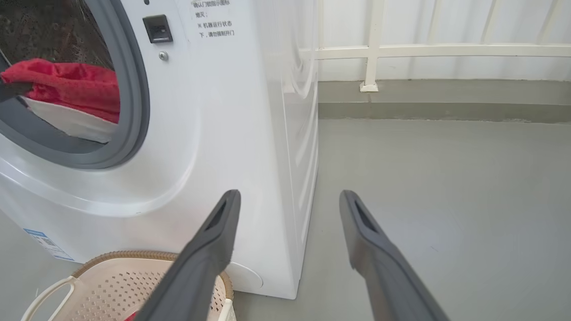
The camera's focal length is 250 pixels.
Estimate the camera's range to the point at (512, 156). A rough figure will do. Spell it out. Answer: seventy-nine centimetres
Of the point at (78, 117) and the point at (487, 84), which is a longer way from the camera? Answer: the point at (487, 84)
What is the direct line distance between the point at (253, 138) and the point at (74, 135)? A rough figure will do. Spell it out. Answer: thirty-three centimetres
what is distance between the point at (487, 84) and the point at (78, 117)
A rough figure will do. Spell it out. Answer: one hundred forty centimetres
Which of the point at (253, 138) and the point at (74, 135) is at the greater distance from the camera? Answer: the point at (74, 135)
how far is the point at (512, 156) from the point at (294, 260) in real life
A rough figure will do. Spell it out. Answer: eighty-two centimetres
What's the distance to the point at (262, 243) from the camera position? A rough figure will do. Spell it out. Answer: thirty-six centimetres
